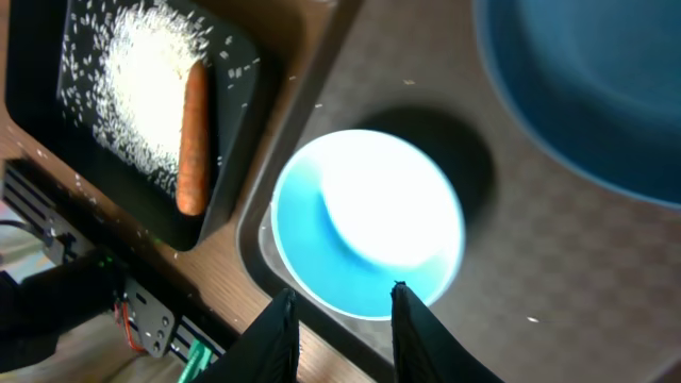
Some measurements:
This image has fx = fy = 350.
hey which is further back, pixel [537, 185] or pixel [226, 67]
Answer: Pixel [226, 67]
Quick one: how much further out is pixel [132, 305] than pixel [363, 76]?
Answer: 0.119 metres
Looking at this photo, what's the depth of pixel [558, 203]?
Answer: 0.207 metres
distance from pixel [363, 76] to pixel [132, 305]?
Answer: 0.327 metres
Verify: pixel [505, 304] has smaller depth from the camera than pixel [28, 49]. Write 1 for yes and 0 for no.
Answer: 1
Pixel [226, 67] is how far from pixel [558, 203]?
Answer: 0.258 metres
